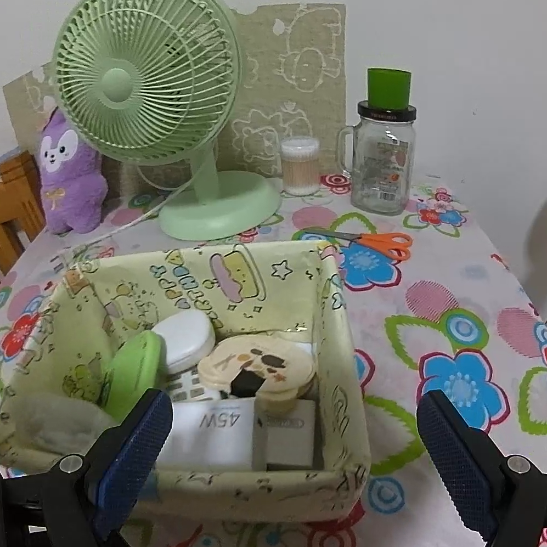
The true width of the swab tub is 0.053 m.
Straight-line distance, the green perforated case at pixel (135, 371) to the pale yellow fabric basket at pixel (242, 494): 0.124 m.
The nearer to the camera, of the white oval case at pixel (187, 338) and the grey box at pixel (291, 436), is the grey box.
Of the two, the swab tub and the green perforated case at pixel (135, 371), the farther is the swab tub.
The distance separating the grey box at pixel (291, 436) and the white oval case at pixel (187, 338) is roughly 0.095 m.
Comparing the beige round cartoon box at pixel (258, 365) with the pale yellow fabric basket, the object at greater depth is the beige round cartoon box.
